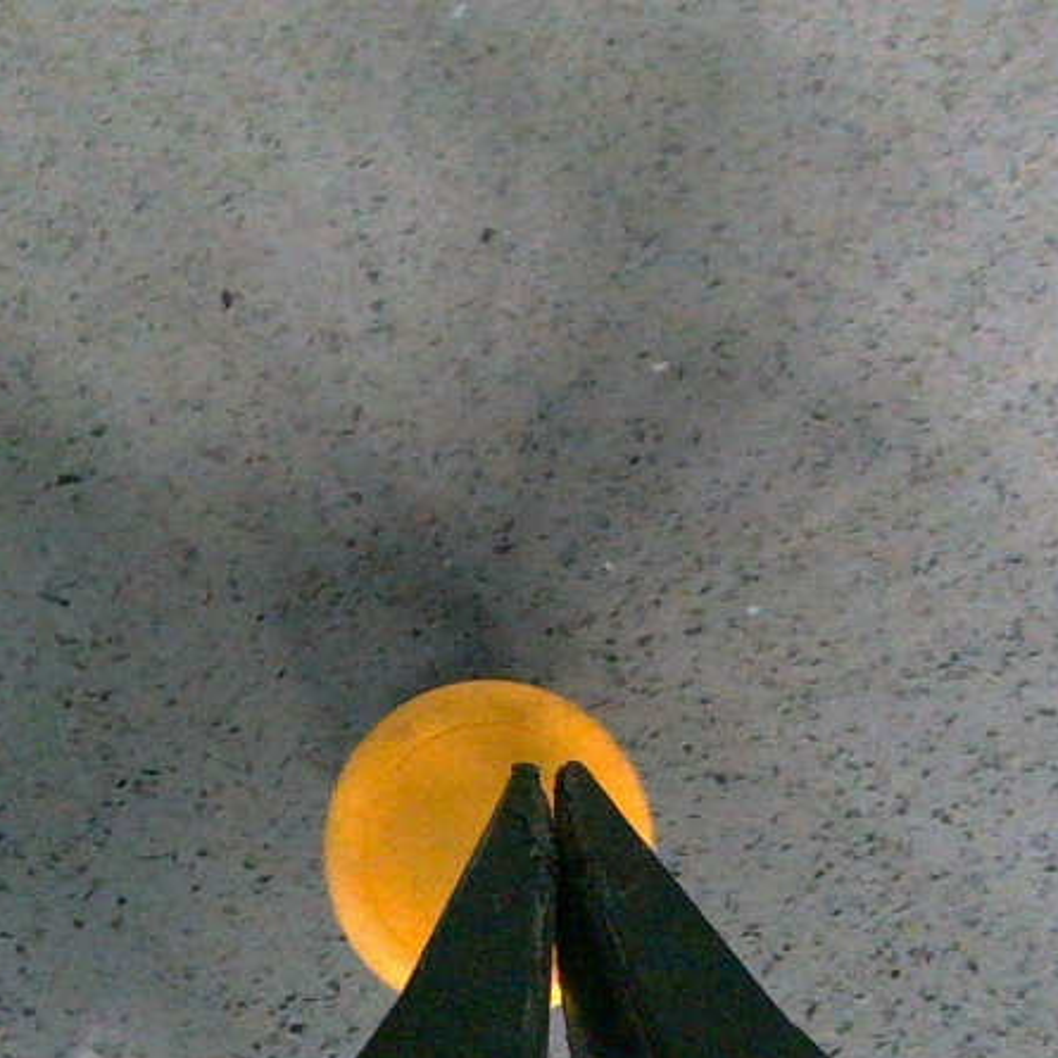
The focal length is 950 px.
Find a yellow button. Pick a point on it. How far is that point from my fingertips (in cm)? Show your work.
Where the fingertips would meet: pixel (548, 794), depth ~ 10.0 cm
Yellow button: pixel (422, 783), depth ~ 10.6 cm
Forward = object depth - fingertip depth = 10.6 - 10.0 = 0.6 cm
Right of the fingertips ~ -1.4 cm
Down from the fingertips ~ 0.0 cm
Total distance = sqrt(forward**2 + right**2 + down**2) = sqrt(0.6**2 + (-1.4)**2 + 0.0**2) = 1.5 cm
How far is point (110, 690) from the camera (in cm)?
17.3
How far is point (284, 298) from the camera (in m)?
0.189
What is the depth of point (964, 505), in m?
0.188
